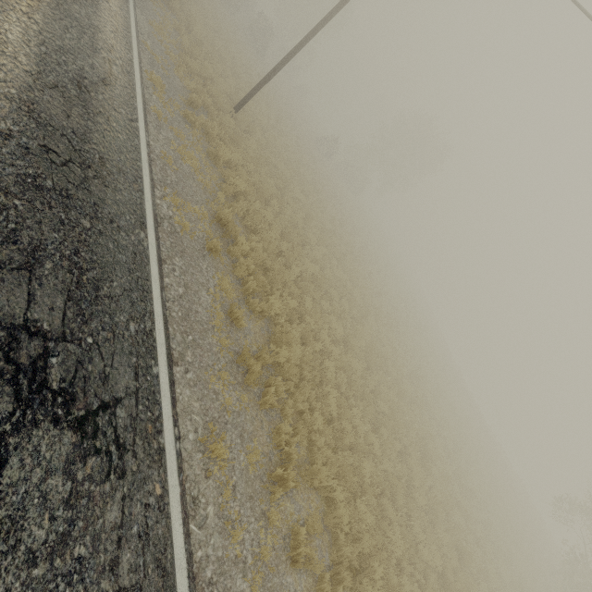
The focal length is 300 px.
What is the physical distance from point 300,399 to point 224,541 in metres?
3.41

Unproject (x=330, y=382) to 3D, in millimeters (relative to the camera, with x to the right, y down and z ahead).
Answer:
(1090, 2719, 9305)

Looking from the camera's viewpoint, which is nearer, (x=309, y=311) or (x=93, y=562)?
(x=93, y=562)

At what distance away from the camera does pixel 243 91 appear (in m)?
18.5

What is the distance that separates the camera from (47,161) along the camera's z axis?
479cm

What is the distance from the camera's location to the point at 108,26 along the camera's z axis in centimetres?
870

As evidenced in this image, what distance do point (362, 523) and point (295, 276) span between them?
24.7 ft

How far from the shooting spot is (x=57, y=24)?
22.0ft

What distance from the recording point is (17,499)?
277cm

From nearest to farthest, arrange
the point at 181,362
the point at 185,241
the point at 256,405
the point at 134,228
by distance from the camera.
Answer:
the point at 181,362
the point at 134,228
the point at 256,405
the point at 185,241

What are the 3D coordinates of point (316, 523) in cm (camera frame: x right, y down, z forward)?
(40, 436, 569)

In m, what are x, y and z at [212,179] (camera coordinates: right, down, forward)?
(-2.76, -3.83, 9.77)

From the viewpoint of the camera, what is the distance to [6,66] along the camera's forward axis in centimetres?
500

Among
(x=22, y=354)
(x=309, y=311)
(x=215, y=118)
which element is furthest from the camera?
(x=215, y=118)

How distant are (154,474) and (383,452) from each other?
27.1 ft

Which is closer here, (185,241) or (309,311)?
(185,241)

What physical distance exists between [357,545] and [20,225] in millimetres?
8482

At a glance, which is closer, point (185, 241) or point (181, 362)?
point (181, 362)

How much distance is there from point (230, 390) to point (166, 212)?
4.39 meters

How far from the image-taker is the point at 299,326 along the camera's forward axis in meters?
9.57

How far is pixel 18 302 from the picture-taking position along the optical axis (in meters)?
3.53

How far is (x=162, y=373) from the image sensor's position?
4.71m
